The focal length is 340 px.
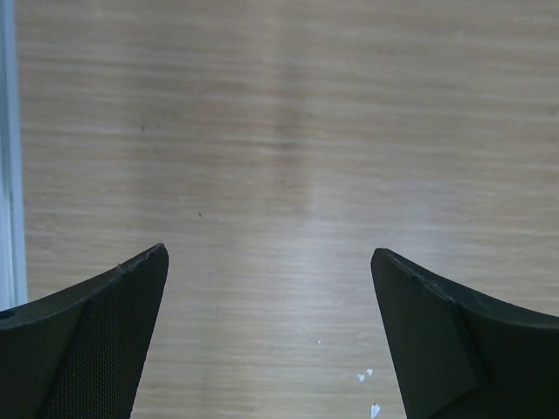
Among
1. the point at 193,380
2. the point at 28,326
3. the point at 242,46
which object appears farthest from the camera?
the point at 193,380

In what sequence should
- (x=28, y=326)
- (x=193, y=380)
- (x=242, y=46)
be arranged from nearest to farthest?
(x=28, y=326) → (x=242, y=46) → (x=193, y=380)

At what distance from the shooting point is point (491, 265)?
1.092 ft

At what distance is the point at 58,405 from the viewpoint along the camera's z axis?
0.245 feet

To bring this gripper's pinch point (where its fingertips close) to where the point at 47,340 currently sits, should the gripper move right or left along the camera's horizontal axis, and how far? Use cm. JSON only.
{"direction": "left", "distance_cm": 4.5}

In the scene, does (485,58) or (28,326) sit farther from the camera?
(485,58)

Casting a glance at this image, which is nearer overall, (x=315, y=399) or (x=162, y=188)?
(x=162, y=188)

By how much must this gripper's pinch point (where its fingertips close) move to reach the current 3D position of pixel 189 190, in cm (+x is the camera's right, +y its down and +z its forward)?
(-7.9, -3.7, 16.3)

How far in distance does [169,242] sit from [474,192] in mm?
290

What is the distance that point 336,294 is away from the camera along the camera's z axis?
1.087 feet

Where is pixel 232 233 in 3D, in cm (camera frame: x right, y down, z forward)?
(-4.4, 2.1, 31.9)

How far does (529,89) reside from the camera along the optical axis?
310 millimetres

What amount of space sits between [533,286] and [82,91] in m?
0.46

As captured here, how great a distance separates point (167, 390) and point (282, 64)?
331 millimetres

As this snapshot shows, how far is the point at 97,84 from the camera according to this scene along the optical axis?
0.30 m

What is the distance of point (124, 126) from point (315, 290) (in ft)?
0.76

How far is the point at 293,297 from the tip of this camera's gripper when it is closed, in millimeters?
193

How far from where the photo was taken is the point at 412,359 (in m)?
0.11

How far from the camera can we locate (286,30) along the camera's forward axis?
0.30 meters

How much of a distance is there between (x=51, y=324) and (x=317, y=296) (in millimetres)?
278

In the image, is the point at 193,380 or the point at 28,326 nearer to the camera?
the point at 28,326

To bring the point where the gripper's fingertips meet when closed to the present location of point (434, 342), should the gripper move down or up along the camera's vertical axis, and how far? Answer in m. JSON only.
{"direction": "down", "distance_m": 0.018}

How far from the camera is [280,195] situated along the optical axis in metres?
0.32

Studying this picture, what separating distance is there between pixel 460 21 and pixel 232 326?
0.35 meters

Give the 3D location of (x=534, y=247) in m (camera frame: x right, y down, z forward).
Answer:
(0.249, 0.035, 0.332)

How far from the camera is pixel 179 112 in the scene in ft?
0.99

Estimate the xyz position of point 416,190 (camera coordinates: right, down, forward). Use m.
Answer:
(0.127, -0.019, 0.320)
